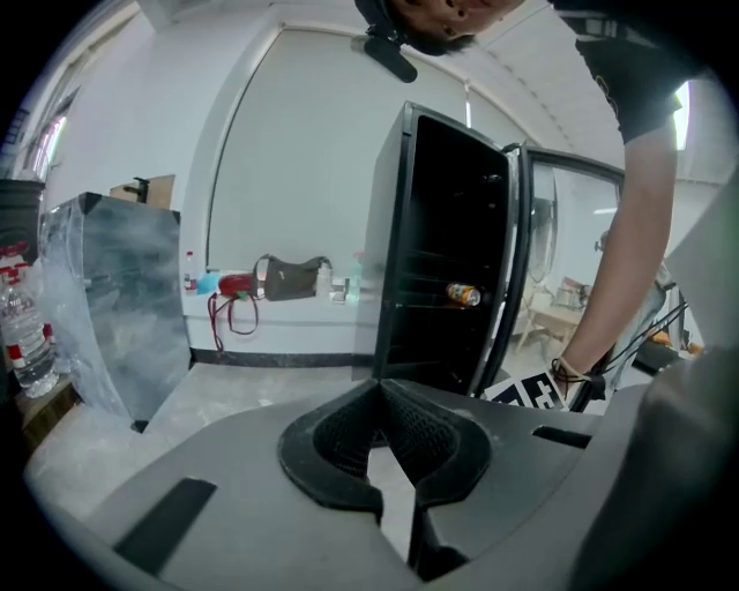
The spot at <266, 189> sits 82.0 cm from the camera.
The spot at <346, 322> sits 94.1 cm from the camera.
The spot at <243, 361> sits 78.1 cm from the camera.
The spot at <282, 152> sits 79.0 cm from the camera.
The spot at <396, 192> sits 34.0 cm from the camera.
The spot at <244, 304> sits 72.6 cm from the camera.
